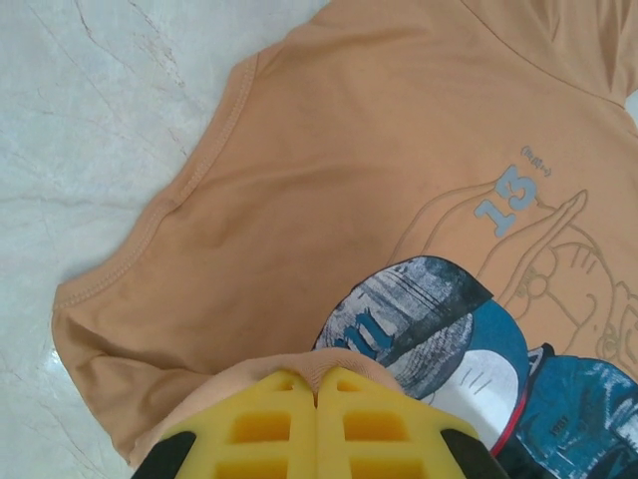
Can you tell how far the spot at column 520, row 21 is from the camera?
25.4 centimeters
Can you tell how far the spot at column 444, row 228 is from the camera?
25.6 centimeters
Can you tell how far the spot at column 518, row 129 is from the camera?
25.8 centimeters
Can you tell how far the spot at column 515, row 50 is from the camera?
25.4 centimeters
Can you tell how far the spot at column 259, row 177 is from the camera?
23.8 centimeters
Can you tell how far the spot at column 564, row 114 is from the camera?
26.2 centimeters
